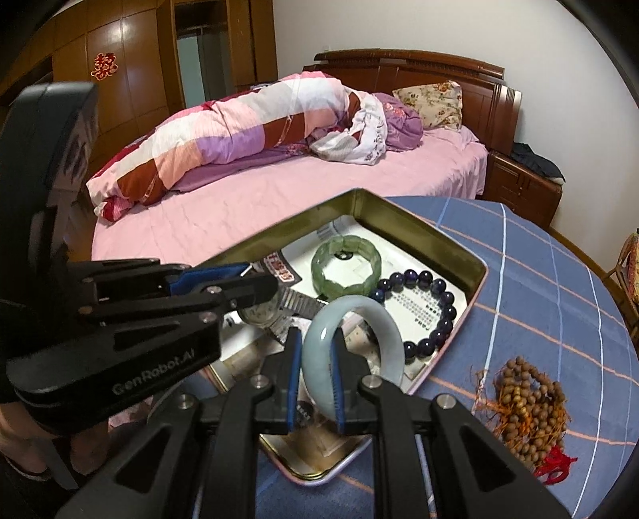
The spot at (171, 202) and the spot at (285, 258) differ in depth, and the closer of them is the spot at (285, 258).
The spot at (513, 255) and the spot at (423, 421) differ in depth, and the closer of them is the spot at (423, 421).
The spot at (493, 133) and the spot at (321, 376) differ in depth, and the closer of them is the spot at (321, 376).
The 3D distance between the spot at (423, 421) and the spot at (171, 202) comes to 828 millimeters.
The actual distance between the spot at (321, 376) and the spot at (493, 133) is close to 1717 millimeters.
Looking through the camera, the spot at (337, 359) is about 93 millimeters away.
